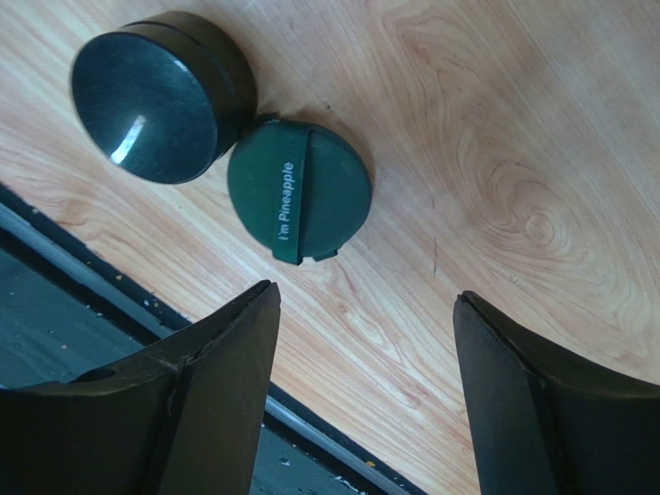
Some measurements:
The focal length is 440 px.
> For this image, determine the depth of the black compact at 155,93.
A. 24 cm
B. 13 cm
B.
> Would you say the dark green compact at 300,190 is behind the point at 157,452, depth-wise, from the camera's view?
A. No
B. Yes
B.
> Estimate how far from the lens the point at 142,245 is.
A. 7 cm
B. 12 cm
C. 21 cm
C.
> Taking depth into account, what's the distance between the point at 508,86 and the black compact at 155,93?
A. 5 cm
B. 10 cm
B.
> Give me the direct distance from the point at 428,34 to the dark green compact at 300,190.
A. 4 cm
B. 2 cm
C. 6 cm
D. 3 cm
C.
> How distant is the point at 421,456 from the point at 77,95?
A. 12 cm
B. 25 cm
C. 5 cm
B.
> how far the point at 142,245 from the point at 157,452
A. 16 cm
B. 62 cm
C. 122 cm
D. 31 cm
A.
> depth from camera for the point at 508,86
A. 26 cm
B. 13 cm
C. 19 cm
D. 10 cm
B.
